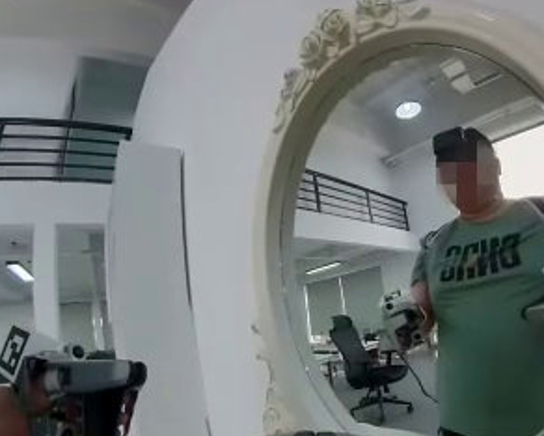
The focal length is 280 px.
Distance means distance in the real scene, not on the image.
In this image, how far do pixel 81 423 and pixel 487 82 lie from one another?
57.3 centimetres

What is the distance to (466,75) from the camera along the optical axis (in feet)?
0.934

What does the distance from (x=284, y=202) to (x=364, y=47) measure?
28.0 centimetres

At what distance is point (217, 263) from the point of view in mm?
807

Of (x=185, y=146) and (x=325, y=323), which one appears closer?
(x=325, y=323)

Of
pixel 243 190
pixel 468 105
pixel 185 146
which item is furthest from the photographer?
pixel 185 146

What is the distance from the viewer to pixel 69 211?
9.040ft

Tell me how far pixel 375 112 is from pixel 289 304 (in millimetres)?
343

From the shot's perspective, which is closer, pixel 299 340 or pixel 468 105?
pixel 468 105

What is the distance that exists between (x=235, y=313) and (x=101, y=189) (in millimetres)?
3001

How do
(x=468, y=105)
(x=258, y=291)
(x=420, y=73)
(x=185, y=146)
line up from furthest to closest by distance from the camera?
1. (x=185, y=146)
2. (x=258, y=291)
3. (x=420, y=73)
4. (x=468, y=105)

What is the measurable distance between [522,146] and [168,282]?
3.389 feet

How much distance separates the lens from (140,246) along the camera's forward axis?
0.986 meters

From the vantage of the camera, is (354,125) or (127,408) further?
(354,125)

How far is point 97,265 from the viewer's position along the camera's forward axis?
3.567m

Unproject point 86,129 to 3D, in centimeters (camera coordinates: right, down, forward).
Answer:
(-227.6, -118.5, 333.5)

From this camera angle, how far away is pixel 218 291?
30.82 inches

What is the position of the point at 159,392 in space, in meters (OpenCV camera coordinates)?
(-0.403, 0.562, 0.808)

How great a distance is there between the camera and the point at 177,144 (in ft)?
4.353

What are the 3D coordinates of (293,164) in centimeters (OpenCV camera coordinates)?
(3.7, -9.6, 51.9)

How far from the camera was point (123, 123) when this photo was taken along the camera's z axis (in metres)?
3.787

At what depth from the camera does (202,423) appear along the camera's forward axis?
2.720 ft

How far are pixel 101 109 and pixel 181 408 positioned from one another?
419.6 centimetres
